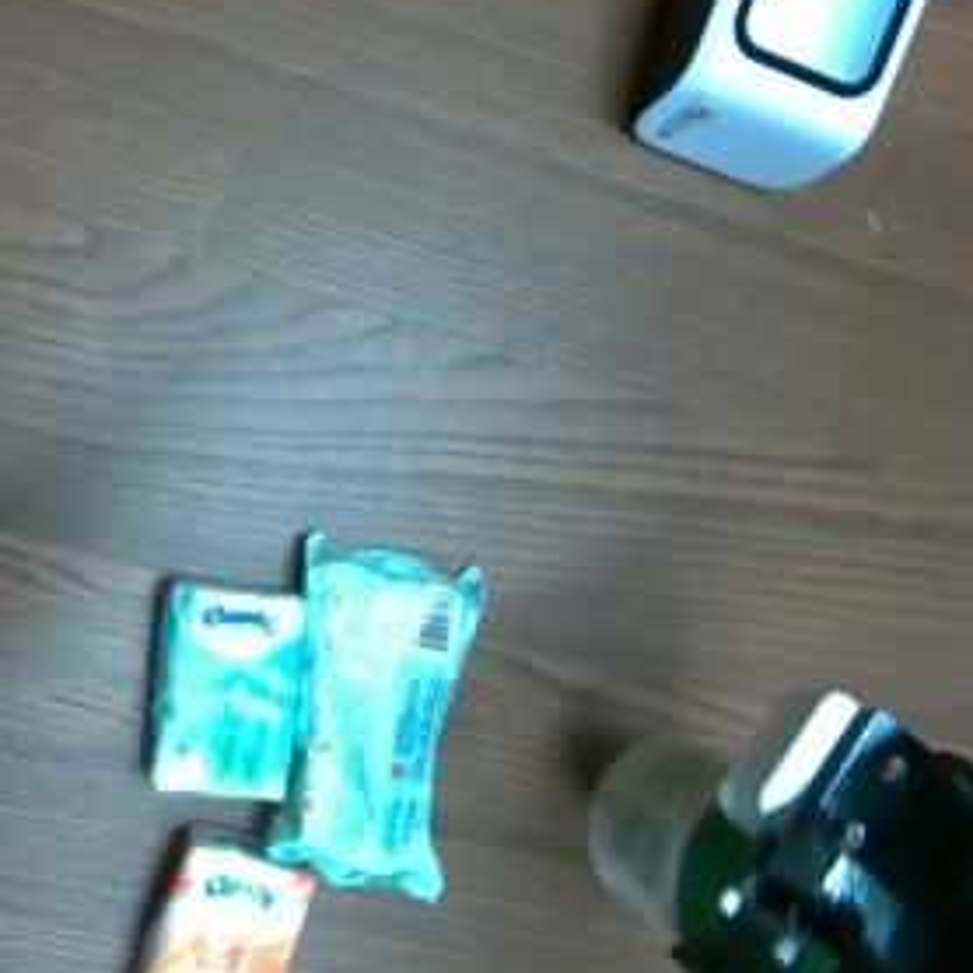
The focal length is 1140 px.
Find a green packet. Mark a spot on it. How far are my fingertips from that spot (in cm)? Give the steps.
Where the fingertips would meet: pixel (329, 762), depth ~ 9.5 cm
Green packet: pixel (393, 614), depth ~ 44.4 cm
Ahead = object depth - fingertip depth = 44.4 - 9.5 = 34.9 cm
Right of the fingertips ~ 2.2 cm
Down from the fingertips ~ 6.5 cm
Straight-line distance = sqrt(ahead**2 + right**2 + down**2) = sqrt(34.9**2 + 2.2**2 + 6.5**2) = 35.6 cm
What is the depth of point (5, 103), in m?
0.446
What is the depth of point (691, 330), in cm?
51.5
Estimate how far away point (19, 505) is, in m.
0.432
